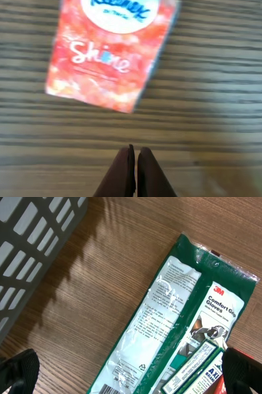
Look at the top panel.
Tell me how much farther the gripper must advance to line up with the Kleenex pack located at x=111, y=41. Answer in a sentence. The along-axis distance from the fingertips to the Kleenex pack located at x=111, y=41 works out to 5.4 cm.
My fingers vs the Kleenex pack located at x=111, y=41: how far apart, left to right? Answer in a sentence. Laterally, the Kleenex pack located at x=111, y=41 lies away from the gripper tips by 1.3 cm to the left.
